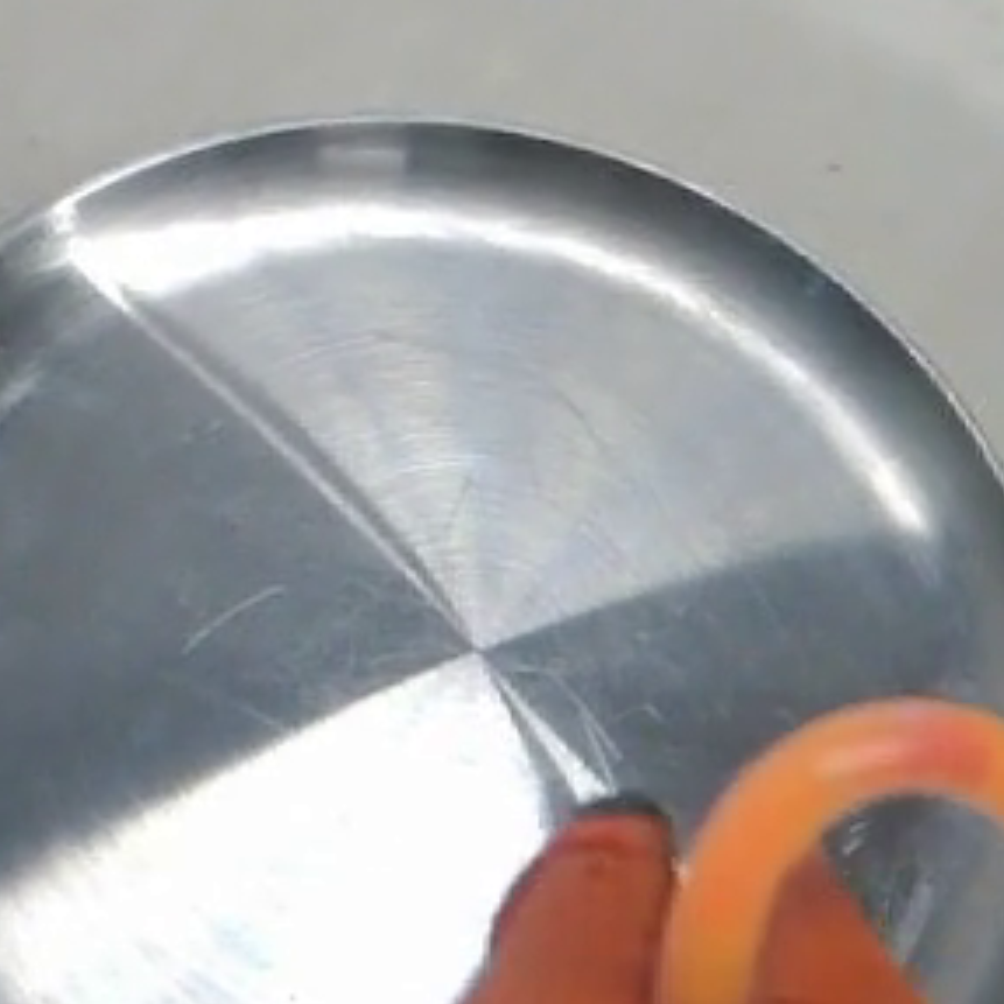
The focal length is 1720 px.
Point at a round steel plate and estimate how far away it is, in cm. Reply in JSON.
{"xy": [351, 498], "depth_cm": 35.9}
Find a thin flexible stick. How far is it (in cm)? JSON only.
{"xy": [802, 806], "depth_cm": 10.7}
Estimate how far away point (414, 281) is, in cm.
38.7
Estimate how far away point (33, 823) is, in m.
0.31
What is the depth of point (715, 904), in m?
0.10
